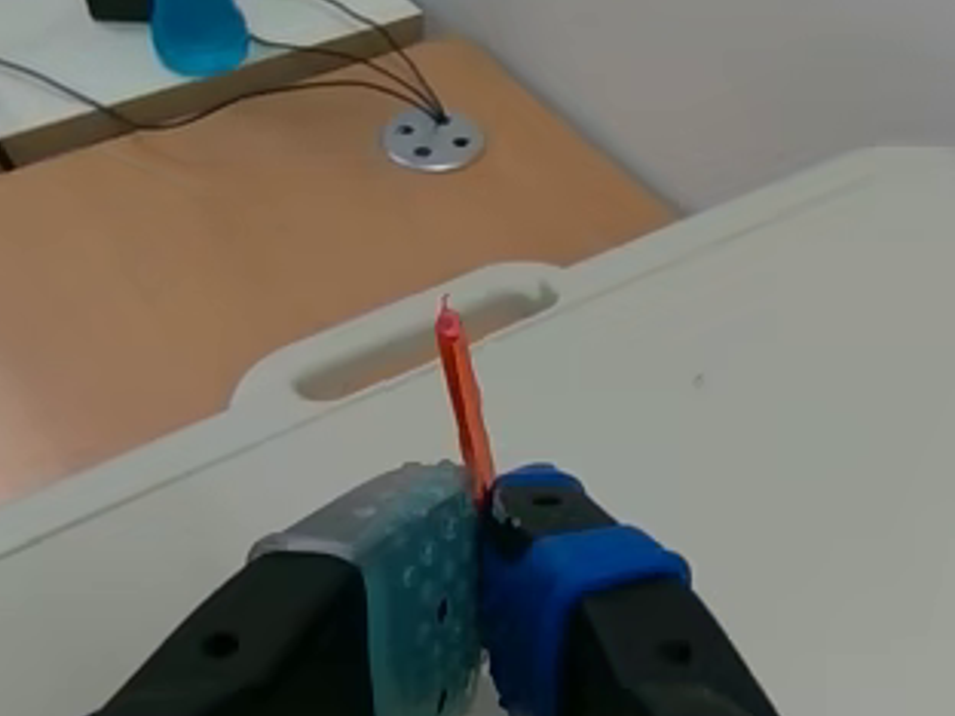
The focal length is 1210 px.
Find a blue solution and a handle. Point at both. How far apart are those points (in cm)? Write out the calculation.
Blue solution: at (197, 19), depth ≈ 86.7 cm
Handle: at (368, 353), depth ≈ 42.7 cm
Difference in the image plane ≈ 36.0 cm
Depth difference = 86.7 - 42.7 = 44.0 cm
Distance = √(difference in the image plane² + depth difference²) = √(36.0² + 44.0²) = 56.9 cm
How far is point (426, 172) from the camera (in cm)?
84.4
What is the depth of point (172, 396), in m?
0.689
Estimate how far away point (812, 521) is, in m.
0.387
